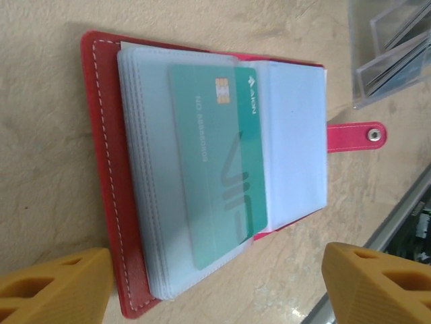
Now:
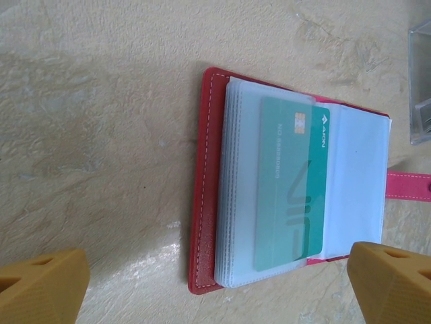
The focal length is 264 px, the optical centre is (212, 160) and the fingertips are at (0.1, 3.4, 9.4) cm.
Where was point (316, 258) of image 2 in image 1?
[263, 232]
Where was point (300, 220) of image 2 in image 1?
[239, 200]
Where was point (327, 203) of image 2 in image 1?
[268, 174]
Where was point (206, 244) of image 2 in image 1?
[133, 259]
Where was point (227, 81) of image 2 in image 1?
[118, 48]
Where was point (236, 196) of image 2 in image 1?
[156, 195]
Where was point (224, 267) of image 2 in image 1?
[160, 280]
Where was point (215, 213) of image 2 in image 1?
[136, 221]
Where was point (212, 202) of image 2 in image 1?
[129, 207]
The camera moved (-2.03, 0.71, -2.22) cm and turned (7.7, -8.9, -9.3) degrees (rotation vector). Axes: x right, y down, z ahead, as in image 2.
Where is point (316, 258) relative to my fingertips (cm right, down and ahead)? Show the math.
In image 1: (263, 232)
Lens distortion: small
With the camera's turn undone = (263, 232) rotated by (-7.7, 8.9, 9.3) degrees = (294, 287)
Shift in y = 287 − 258 = 29 px
Pixels from centre = 287 − 160 = 127 px
Depth = (focal length × move down − pixels from centre × move ahead) / shift = (264 × 0.71 − 127 × (-2.22)) / 29 = (187.44 − (-281.94)) / 29 = 469.38 / 29 = 16.2 cm
Right of the camera = (x − centre x) × depth / focal length = (316 − 212) × 16.2 / 264 = 6.4 cm
Down from the camera = (y − centre y) × depth / focal length = (258 − 160) × 16.2 / 264 = 6.0 cm
From the fingertips = (right, down, depth) − fingertips = (6.4, 6.0, 16.2) − (0.1, 3.4, 9.4) = (6.3, 2.6, 6.8) cm
Would the fingertips close on that exact spot? no
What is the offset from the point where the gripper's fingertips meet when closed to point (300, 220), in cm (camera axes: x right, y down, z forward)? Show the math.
In image 1: (239, 200)
Lens distortion: small
With the camera's turn undone = (239, 200) rotated by (-7.7, 8.9, 9.3) degrees = (273, 246)
Shift in x = 273 − 300 = -27 px
Pixels from centre = 273 − 212 = 61 px
Depth = (focal length × move right − pixels from centre × move ahead) / shift = (264 × (-2.03) − 61 × (-2.22)) / (-27) = (-535.92 − (-135.42)) / (-27) = -400.5 / (-27) = 14.8 cm
Right of the camera = (x − centre x) × depth / focal length = (300 − 212) × 14.8 / 264 = 4.9 cm
Down from the camera = (y − centre y) × depth / focal length = (220 − 160) × 14.8 / 264 = 3.4 cm
From the fingertips = (right, down, depth) − fingertips = (4.9, 3.4, 14.8) − (0.1, 3.4, 9.4) = (4.8, 0.0, 5.4) cm
Would the fingertips close on that exact spot? no
